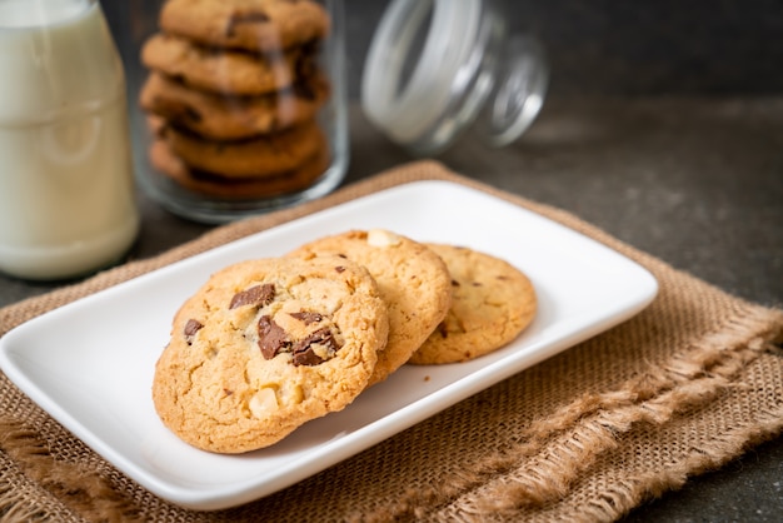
Actual length of the chocolate chip cookie @ x=268, y=352, please.
Answer: roughly 2.9 inches
I'd like the distance from the camera to the chocolate chip cookie @ x=268, y=352.
Answer: roughly 17.3 inches
what depth is the chocolate chunk @ x=308, y=350 at
Answer: roughly 17.2 inches
